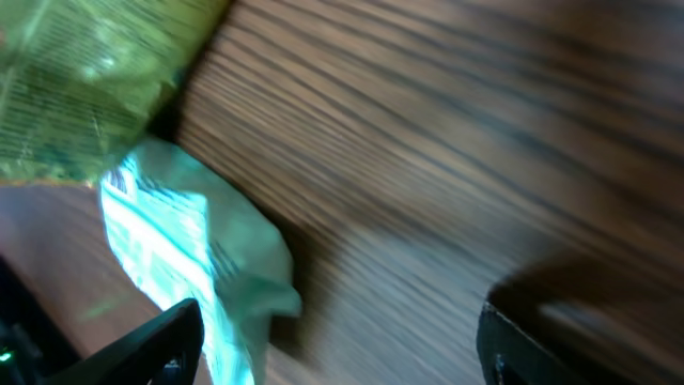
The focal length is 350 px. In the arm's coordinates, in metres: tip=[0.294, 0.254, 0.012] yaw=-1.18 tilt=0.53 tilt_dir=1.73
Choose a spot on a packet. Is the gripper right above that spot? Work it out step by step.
Packet: at (198, 246)
Spot straight below the gripper: (373, 278)
Gap right in the picture ≈ -0.050 m
Gap up in the picture ≈ 0.011 m
Picture right, in the arm's axes = (cos(yaw), sin(yaw)) = (cos(-1.18), sin(-1.18)) = (0.381, -0.925)
Picture up, in the arm's axes = (-sin(yaw), cos(yaw)) = (0.925, 0.381)
Move = gap right × picture right + gap up × picture up = -0.050 × (0.381, -0.925) + 0.011 × (0.925, 0.381) = (-0.009, 0.050) m
Target = tip + move = (0.294, 0.254) + (-0.009, 0.050) = (0.285, 0.304) m
Length of the move = √((-0.009)² + 0.050²) = 0.051 m
Lined up (within 0.02 m)? 0.051 ≥ 0.02, so no
